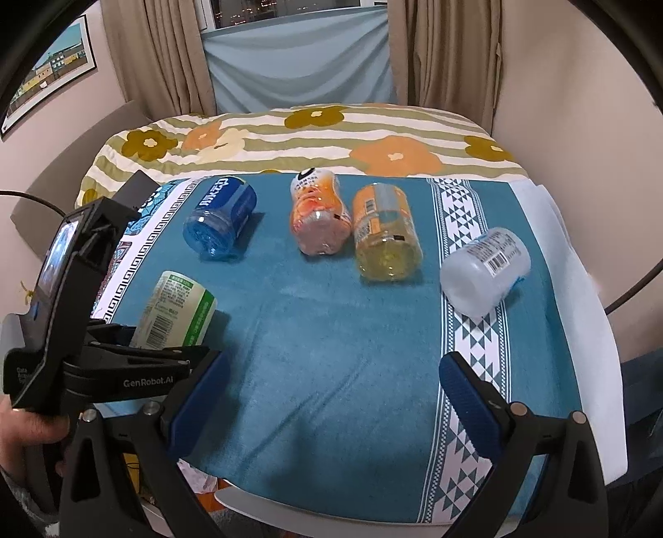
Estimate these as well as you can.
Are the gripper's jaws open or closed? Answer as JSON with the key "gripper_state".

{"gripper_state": "open"}

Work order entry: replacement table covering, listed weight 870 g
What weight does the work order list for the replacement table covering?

870 g

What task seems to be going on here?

Someone seems to be using a hand-held gripper to pick up or arrange the plastic containers on the table.

Give me the range from the camera to the yellow cup seen at (385, 231). Reply in plain English.

About 7.9 in from the camera.

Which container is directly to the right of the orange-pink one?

The clear yellow container with an orange label is directly to its right.

Can you tell me whether the blue cup seen at (219, 221) or point (308, 156) is closer to the camera? Reply in plain English.

It's the blue cup seen at (219, 221).

